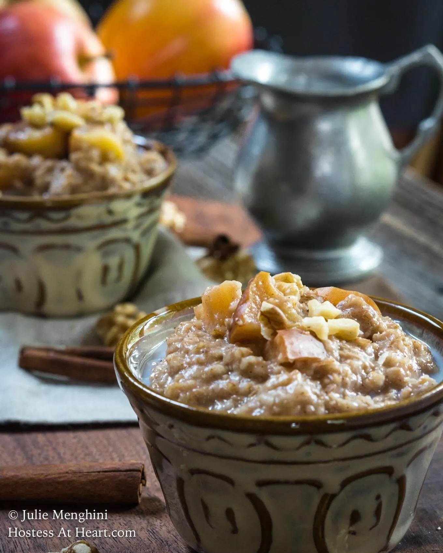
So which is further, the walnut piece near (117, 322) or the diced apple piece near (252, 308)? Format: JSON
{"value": "walnut piece"}
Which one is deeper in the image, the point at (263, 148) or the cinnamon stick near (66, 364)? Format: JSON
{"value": "point at (263, 148)"}
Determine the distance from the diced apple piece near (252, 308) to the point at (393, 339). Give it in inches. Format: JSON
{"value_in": 1.8}
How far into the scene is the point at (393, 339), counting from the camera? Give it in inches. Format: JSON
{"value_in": 14.5}
